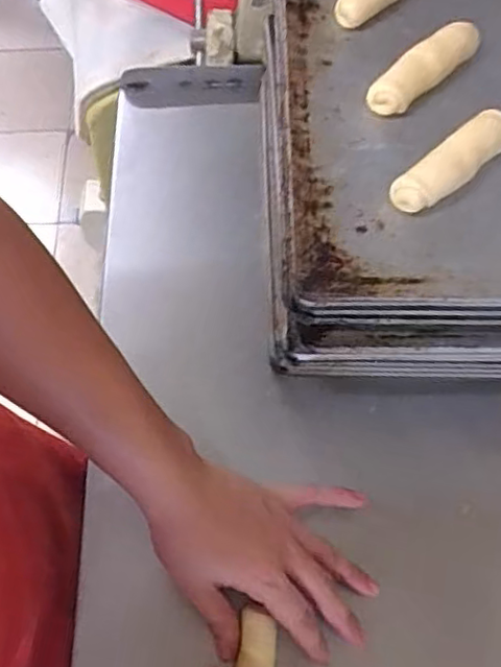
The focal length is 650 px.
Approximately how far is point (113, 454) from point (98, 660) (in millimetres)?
187

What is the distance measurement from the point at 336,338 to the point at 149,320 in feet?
0.570

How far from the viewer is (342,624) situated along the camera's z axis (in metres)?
0.461

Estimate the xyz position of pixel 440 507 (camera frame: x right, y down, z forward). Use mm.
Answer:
(142, 136, 529)

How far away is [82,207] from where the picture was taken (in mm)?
1177

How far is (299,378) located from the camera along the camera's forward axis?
1.831 feet

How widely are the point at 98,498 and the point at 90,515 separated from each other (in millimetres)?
16

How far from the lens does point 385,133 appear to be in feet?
1.554

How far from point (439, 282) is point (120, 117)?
0.430 m

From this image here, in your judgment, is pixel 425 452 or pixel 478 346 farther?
pixel 425 452

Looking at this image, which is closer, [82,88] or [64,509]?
[64,509]

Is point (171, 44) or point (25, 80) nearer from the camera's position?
point (171, 44)

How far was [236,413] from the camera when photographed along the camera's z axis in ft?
1.755

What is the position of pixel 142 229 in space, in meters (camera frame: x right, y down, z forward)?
(-0.109, -0.101, 0.628)

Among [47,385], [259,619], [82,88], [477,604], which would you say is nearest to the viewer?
[47,385]

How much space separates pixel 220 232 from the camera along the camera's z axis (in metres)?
0.615

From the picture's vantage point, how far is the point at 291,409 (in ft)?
1.798

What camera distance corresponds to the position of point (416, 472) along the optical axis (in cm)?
54.0

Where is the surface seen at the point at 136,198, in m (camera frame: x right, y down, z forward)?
(-0.118, -0.133, 0.642)

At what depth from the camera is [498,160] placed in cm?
46.6

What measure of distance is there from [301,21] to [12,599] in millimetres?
457

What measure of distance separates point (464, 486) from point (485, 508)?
2.1 cm

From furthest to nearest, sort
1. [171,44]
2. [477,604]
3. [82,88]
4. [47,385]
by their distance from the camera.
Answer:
[82,88] > [171,44] > [477,604] > [47,385]
